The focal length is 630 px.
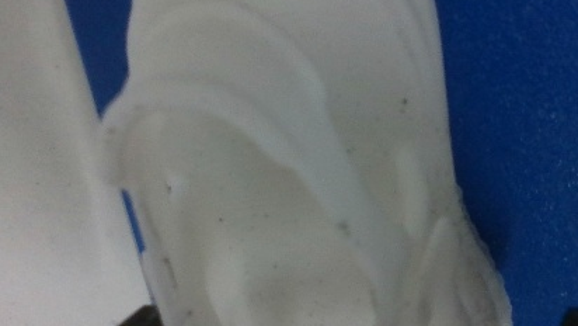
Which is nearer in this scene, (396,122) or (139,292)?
(396,122)

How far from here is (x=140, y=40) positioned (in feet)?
0.374

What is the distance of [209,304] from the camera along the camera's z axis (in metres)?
0.117

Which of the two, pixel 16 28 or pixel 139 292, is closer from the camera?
pixel 16 28

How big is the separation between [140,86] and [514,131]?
0.067 m

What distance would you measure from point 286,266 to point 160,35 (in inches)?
1.81

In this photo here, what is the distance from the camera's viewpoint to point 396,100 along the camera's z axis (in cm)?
10.9

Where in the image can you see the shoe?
(313, 184)

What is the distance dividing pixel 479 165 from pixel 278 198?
38mm

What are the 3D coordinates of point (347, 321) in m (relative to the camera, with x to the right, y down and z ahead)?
(0.011, 0.029, 0.114)

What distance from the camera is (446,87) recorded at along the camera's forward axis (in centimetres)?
11.2

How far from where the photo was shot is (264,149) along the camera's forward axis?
109 mm

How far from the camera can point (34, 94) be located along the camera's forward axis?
129 mm

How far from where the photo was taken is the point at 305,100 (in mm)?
109

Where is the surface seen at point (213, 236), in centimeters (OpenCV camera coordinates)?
(-1.4, 1.3, 11.6)

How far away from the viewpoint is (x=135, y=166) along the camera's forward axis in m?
0.117

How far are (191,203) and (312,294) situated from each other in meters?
0.028
